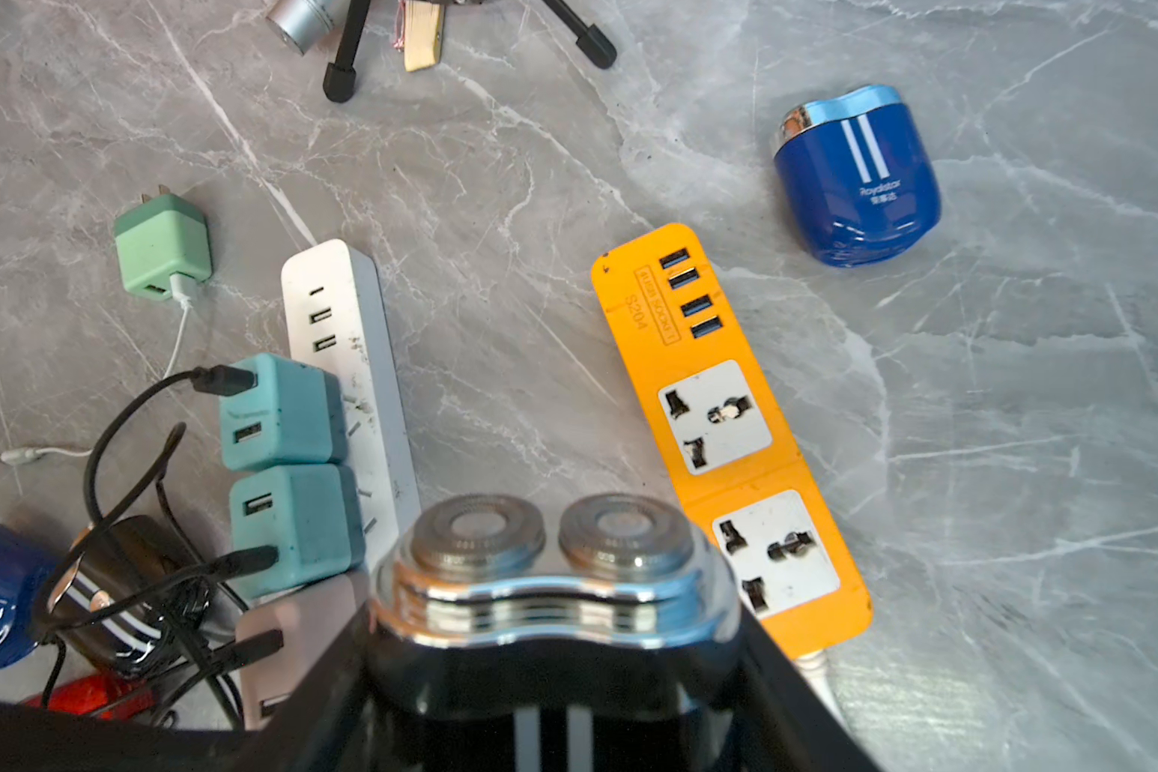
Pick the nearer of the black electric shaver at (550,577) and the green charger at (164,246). black electric shaver
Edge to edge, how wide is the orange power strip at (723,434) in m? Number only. 0.048
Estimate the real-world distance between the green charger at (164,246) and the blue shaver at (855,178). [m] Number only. 0.353
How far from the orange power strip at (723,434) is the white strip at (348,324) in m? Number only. 0.178
